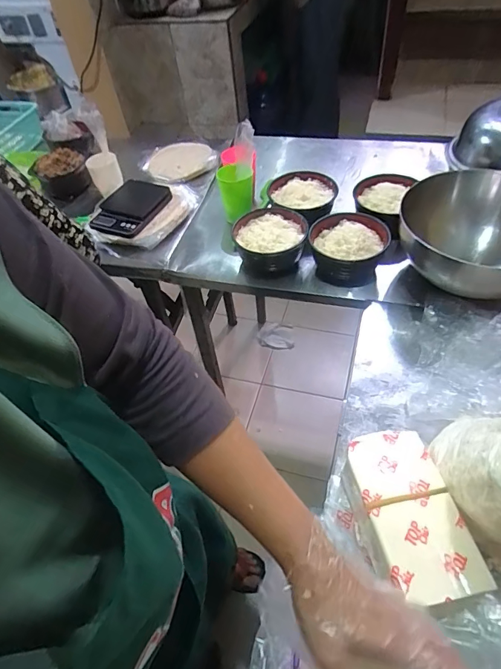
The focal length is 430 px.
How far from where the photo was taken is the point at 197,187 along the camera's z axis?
3.586ft

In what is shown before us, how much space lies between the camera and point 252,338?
5.506 feet

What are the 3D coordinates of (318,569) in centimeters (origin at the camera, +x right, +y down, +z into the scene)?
(5.4, 18.7, 33.9)

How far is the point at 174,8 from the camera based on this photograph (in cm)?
167.4

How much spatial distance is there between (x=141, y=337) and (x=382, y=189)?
73.9 cm

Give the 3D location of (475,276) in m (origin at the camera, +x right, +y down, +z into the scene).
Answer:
(0.330, -0.085, 0.632)

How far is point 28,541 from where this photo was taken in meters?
0.219

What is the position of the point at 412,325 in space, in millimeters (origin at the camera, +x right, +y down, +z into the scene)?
(268, -14, 711)

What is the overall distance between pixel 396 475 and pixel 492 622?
0.152 m

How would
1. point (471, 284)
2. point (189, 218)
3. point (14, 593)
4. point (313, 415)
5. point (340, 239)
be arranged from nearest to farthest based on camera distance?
point (14, 593) → point (471, 284) → point (340, 239) → point (189, 218) → point (313, 415)

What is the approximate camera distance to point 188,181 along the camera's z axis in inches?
43.99

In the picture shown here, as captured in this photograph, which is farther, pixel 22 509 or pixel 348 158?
pixel 348 158

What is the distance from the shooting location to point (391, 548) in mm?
427

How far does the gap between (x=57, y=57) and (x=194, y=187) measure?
4.167ft

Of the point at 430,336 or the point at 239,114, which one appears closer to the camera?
the point at 430,336

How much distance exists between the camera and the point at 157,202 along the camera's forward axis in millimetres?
1050

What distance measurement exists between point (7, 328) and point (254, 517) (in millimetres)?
239

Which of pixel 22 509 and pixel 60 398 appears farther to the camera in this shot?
pixel 60 398

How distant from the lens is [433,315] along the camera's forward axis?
0.724 metres

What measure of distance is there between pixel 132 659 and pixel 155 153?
3.978 ft

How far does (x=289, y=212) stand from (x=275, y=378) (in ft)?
2.684

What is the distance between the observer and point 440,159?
1.039m

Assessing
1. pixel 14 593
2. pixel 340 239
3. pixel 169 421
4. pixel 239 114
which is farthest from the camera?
pixel 239 114
